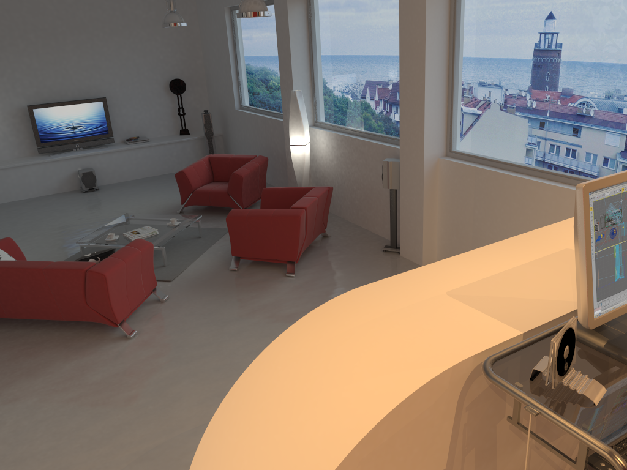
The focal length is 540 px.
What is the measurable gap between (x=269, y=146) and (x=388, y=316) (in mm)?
7981

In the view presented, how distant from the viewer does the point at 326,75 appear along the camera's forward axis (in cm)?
749

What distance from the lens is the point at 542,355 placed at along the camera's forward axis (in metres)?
1.39

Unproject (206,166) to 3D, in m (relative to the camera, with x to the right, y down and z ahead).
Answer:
(-1.69, -1.08, 8.60)

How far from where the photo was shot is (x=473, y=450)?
152cm

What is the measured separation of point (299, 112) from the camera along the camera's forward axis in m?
7.36

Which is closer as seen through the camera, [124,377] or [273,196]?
[124,377]

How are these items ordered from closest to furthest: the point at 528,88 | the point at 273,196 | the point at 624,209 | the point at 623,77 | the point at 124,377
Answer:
the point at 624,209 < the point at 623,77 < the point at 124,377 < the point at 528,88 < the point at 273,196

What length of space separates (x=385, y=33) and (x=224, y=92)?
5116 mm

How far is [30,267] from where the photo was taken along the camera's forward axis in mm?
4782

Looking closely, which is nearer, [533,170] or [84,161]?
[533,170]

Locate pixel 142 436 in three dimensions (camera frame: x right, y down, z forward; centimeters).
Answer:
(-117, 138, 374)

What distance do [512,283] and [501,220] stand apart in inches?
141

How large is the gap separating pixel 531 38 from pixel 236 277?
3753mm

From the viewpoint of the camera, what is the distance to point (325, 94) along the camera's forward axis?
300 inches

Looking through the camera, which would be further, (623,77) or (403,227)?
(403,227)

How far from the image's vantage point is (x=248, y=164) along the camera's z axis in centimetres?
815

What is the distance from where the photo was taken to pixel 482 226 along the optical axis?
17.7 feet

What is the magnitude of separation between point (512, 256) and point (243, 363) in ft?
9.87

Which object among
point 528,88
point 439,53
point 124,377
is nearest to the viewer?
point 124,377

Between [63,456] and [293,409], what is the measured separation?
2.87m

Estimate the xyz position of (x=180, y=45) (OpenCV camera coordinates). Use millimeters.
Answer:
(-2667, -3813, 10925)

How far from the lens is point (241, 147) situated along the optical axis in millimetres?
10476
